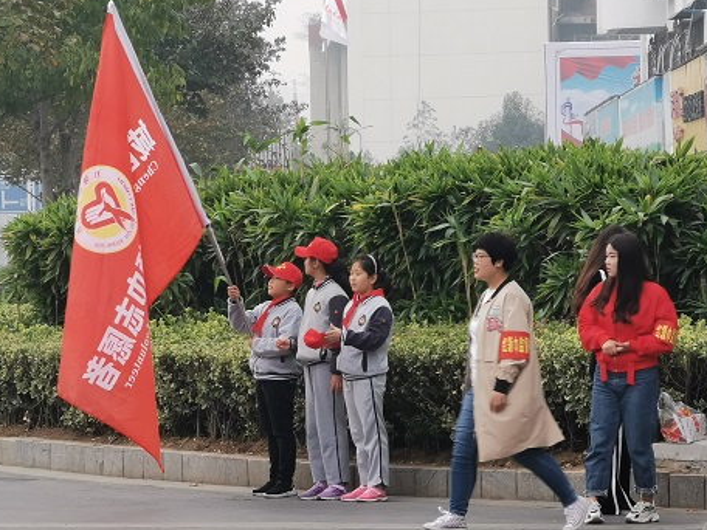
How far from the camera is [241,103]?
2172 inches

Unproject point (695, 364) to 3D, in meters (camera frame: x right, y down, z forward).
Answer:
(2.18, 0.64, 12.63)

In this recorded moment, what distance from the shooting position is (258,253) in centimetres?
1749

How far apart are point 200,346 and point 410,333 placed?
66.1 inches

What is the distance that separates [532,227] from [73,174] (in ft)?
99.6

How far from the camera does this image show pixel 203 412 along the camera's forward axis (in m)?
15.0

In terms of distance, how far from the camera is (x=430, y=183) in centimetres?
1617

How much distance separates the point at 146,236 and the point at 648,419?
4.13m

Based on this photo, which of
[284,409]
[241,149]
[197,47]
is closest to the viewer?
[284,409]

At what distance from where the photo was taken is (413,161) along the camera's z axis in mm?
17028

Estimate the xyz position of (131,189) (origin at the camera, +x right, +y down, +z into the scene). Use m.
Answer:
(-1.52, -0.51, 13.62)

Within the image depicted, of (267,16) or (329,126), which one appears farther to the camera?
(267,16)

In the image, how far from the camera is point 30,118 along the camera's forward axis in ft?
142

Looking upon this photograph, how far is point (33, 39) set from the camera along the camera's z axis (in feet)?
102

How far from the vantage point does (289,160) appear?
61.9 ft

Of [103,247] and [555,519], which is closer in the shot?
[555,519]

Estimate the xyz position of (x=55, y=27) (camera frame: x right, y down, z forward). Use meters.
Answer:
(-4.84, -3.86, 32.35)

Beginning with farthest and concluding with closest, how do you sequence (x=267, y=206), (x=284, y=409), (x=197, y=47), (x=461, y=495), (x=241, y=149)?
(x=241, y=149)
(x=197, y=47)
(x=267, y=206)
(x=284, y=409)
(x=461, y=495)

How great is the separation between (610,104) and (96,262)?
47943mm

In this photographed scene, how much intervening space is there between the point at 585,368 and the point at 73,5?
897 inches

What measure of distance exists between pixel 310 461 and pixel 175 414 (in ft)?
7.14

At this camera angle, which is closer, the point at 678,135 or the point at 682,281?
the point at 682,281

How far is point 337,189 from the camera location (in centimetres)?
1707
